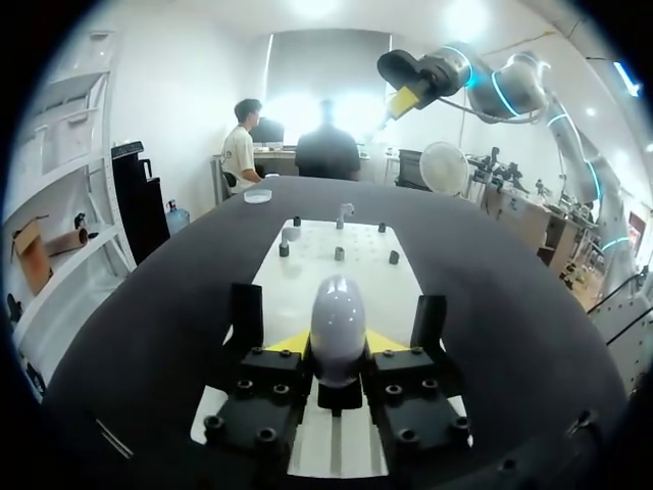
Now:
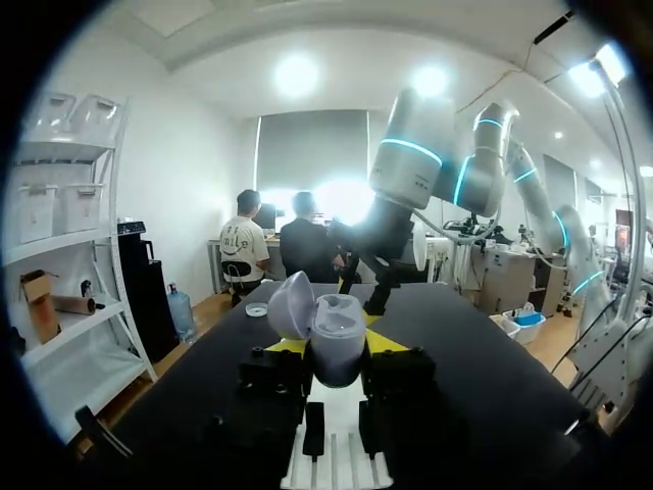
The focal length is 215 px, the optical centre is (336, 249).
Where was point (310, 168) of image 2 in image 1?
[325, 84]
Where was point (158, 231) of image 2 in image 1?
[157, 151]
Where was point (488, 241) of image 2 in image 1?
[505, 183]
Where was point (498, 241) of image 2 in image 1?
[516, 186]
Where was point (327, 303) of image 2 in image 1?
moved
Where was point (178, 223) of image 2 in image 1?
[179, 140]
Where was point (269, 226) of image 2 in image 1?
[275, 139]
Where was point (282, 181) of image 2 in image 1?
[293, 95]
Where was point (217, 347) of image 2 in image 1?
[202, 235]
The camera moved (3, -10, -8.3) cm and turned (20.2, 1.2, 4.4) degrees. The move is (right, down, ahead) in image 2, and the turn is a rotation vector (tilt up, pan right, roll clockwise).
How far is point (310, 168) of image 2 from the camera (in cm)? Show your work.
Same point in image 1: (325, 84)
Lens distortion: too large to triangulate
Depth by eye ~ 272.1 cm
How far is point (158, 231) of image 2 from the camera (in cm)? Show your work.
Same point in image 1: (157, 151)
Lens distortion: too large to triangulate
Depth by eye ~ 146.8 cm
